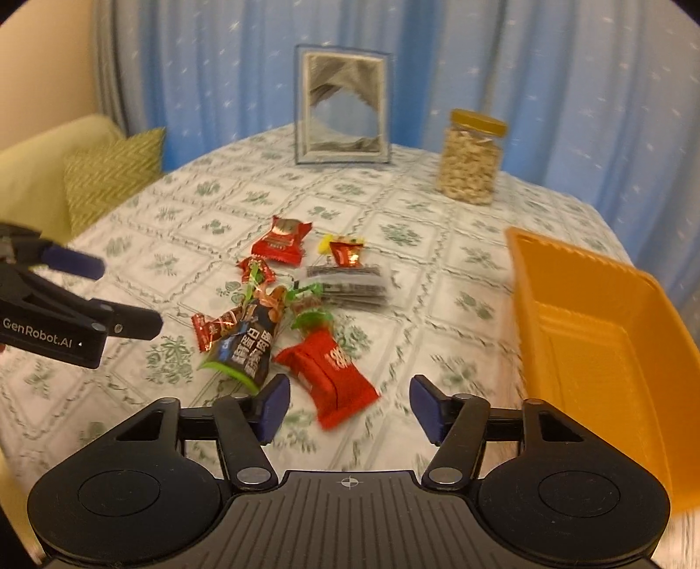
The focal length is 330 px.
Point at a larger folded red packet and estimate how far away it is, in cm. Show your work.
Location: (328, 372)
Endpoints: (301, 341), (353, 416)
Apparent size = √((353 − 301)² + (416 − 341)²) = 91 px
Real size ≈ 5.8 cm
Distance = focal length × real size ÷ apparent size = 330 × 5.8 ÷ 91 = 21.0 cm
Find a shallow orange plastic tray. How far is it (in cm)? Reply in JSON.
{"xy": [613, 350], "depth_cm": 25.6}
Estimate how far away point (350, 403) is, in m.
0.201
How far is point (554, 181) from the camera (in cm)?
64.3
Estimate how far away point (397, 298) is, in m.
0.292
